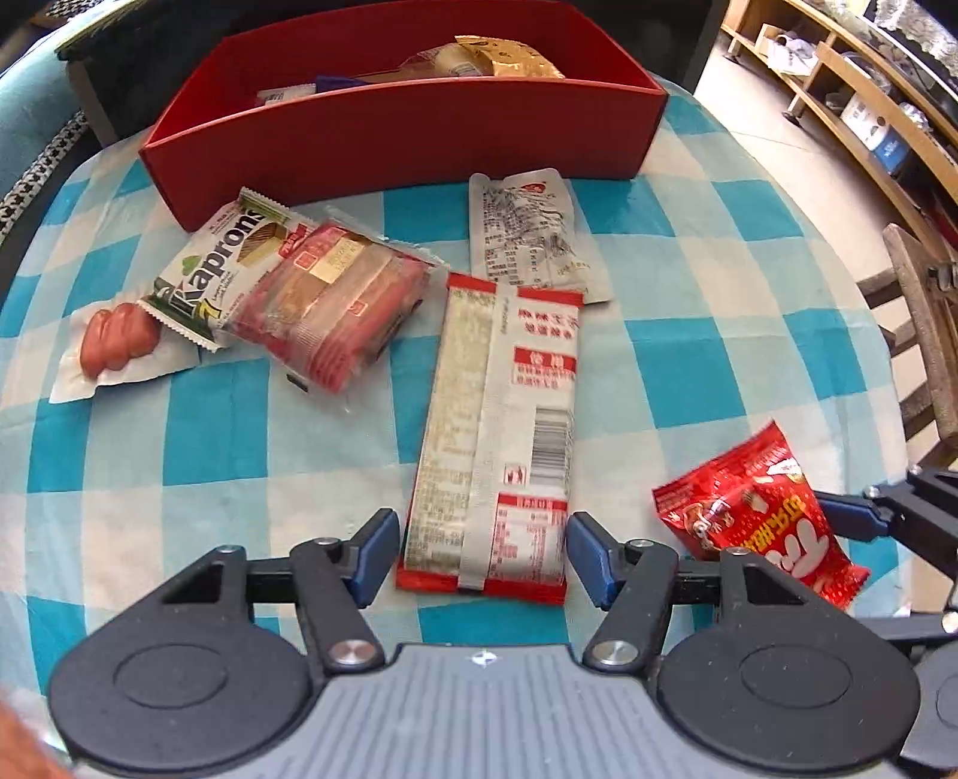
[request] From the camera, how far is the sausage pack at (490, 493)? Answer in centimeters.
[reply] Around 16.1 cm.
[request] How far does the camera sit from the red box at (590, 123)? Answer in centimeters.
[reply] 19.8 cm.
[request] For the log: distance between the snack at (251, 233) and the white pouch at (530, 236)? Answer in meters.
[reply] Estimated: 0.139 m.
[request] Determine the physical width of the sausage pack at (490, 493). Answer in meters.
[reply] Approximately 0.056 m.
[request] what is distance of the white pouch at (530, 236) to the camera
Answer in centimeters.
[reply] It's about 20.2 cm away.
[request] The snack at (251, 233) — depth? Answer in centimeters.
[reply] 18.6 cm from the camera.
